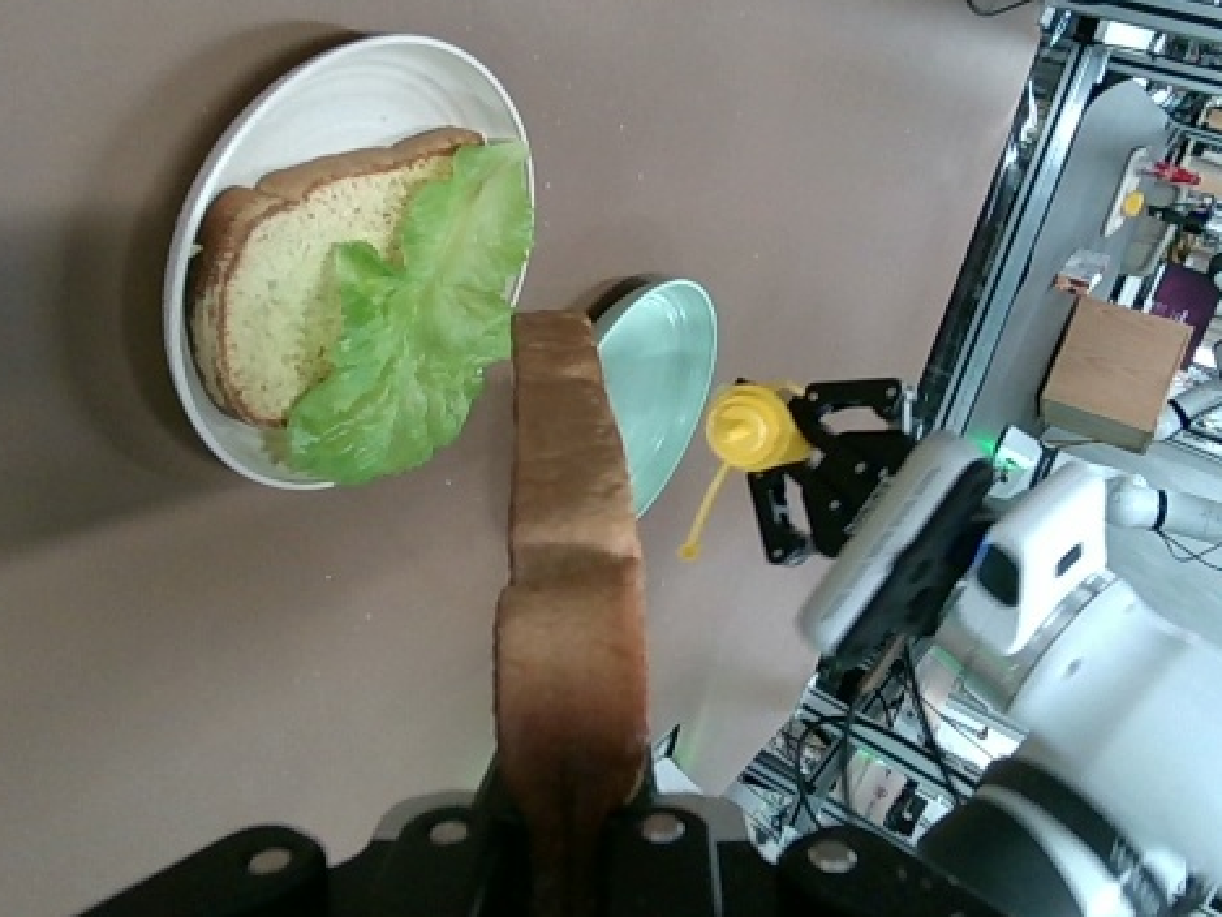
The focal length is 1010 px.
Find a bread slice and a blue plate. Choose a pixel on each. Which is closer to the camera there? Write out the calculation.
Bread slice: at (571, 670), depth ≈ 11.8 cm
Blue plate: at (660, 329), depth ≈ 72.1 cm
Compare the depths: 11.8 < 72.1
Closer to the camera: bread slice
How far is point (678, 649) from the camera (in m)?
1.06
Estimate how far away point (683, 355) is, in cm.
75.5
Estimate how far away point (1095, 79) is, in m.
2.02
